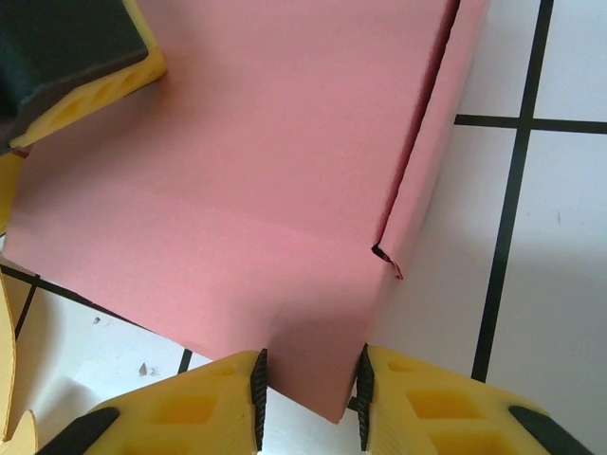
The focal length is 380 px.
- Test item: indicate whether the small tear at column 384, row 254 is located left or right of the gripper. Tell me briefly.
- Easy: right.
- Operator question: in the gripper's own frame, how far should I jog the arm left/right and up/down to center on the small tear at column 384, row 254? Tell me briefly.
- You'd move 1.9 centimeters right and 2.4 centimeters up.
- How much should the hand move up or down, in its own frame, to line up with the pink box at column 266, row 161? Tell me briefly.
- 4.1 centimeters up in the tool frame.
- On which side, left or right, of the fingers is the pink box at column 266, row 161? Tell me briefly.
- I'm going with left.
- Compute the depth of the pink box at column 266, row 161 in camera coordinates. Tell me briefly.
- Around 11.0 centimeters.
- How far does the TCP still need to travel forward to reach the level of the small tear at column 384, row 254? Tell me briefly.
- Estimated 1.5 centimeters.
